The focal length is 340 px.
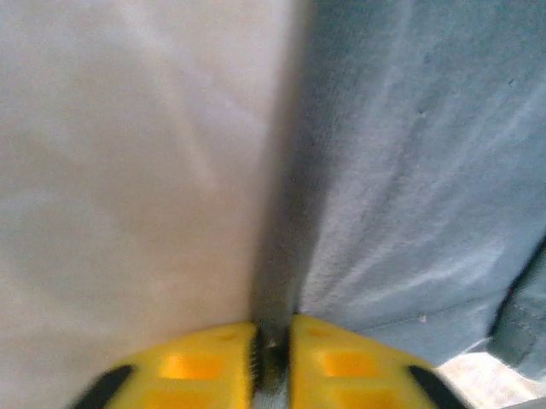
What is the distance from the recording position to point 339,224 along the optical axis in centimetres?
7.9

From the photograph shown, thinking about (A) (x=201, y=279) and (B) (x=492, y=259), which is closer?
(A) (x=201, y=279)

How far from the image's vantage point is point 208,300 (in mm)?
73

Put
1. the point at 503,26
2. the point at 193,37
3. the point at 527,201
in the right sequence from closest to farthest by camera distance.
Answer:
1. the point at 193,37
2. the point at 503,26
3. the point at 527,201

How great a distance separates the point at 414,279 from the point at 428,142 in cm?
4.2

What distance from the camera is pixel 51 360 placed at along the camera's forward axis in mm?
65

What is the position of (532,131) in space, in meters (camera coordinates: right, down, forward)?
(0.071, -0.020, 0.088)

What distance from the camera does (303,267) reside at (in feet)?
0.260

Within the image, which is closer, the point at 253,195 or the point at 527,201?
the point at 253,195

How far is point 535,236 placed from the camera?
11.0cm

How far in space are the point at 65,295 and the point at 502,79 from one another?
0.343 ft

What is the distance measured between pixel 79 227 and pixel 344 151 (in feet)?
0.172

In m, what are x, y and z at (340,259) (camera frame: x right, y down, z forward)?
(0.018, 0.013, 0.084)

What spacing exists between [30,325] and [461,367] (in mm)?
158

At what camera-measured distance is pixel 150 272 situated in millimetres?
65

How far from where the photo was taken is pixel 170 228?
6.1 centimetres

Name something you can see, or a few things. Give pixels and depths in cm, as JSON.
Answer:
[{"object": "t-shirt", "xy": [409, 170], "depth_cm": 8.2}]

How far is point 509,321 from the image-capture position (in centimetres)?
13.0
